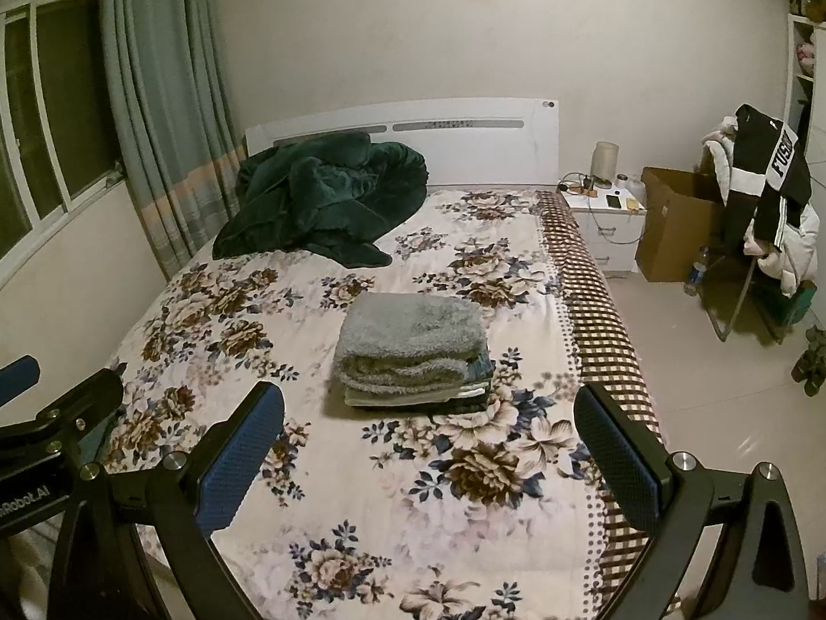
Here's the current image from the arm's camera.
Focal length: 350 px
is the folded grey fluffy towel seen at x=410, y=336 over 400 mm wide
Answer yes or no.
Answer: No.
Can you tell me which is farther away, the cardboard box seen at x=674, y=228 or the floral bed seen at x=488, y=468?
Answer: The cardboard box.
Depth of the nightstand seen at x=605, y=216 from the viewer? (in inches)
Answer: 62.6 in.
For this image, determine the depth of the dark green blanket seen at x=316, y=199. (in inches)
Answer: 50.6 in.
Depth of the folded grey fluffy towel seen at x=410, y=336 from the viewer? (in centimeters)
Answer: 69.3 cm.
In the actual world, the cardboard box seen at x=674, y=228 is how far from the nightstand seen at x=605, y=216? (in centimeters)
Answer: 42.4 cm.
